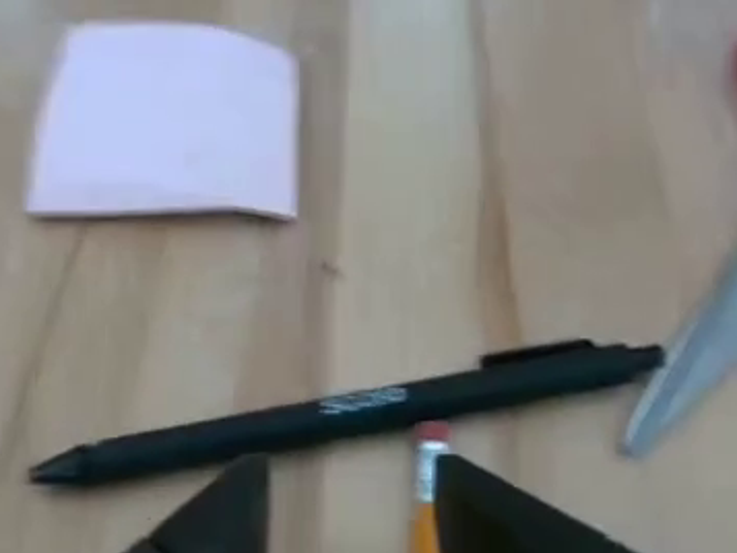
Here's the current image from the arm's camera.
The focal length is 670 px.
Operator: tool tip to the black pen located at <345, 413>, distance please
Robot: From the end effector fingertips to the black pen located at <345, 413> it is 3.9 cm.
